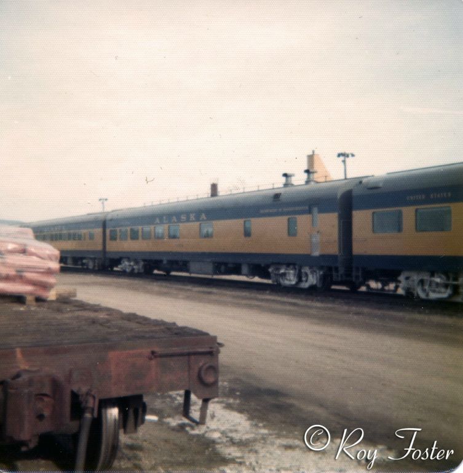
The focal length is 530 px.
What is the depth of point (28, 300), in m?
5.027
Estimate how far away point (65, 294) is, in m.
5.965
